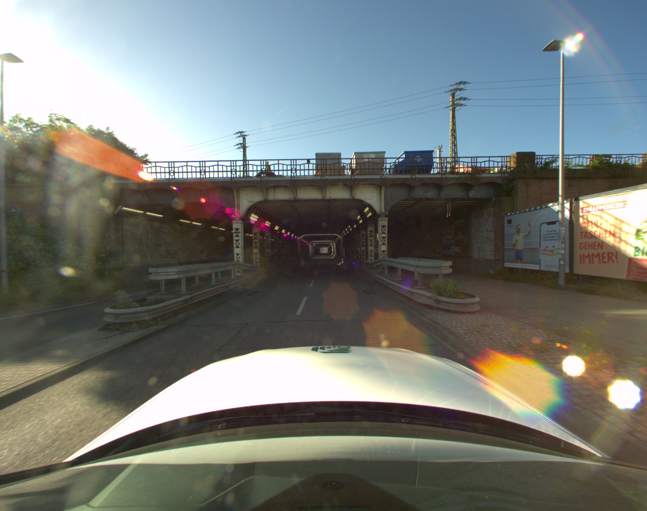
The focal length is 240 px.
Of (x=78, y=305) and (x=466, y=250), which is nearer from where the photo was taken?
(x=78, y=305)

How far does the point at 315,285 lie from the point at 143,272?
1028 centimetres

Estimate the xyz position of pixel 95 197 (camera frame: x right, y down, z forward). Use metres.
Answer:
(-11.71, -2.78, 12.17)

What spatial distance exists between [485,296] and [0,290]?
1651 cm

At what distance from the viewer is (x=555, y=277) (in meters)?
9.42

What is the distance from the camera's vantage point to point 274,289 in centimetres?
1204

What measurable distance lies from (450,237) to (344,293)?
11396 mm

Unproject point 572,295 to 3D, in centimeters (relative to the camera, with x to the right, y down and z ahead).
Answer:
(743, 124, 736)

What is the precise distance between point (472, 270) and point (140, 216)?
2003 cm

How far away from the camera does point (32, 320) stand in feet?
22.0

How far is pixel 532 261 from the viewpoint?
10654 mm

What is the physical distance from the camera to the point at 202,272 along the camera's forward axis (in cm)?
825

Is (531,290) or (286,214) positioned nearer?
(531,290)

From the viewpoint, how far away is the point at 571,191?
1257 cm

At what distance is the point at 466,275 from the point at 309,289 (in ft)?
32.1

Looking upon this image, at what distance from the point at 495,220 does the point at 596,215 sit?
5.12m

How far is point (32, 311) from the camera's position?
7.87 meters

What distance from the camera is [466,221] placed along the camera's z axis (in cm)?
1556

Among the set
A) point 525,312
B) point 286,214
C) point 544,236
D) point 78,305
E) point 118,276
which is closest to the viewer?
point 525,312

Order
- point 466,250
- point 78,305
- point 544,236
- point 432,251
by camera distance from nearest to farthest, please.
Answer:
point 78,305 < point 544,236 < point 466,250 < point 432,251

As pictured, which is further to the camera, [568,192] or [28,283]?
[568,192]

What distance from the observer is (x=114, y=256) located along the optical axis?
1238 cm

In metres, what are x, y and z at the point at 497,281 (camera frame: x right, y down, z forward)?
(8.05, 1.27, 11.49)
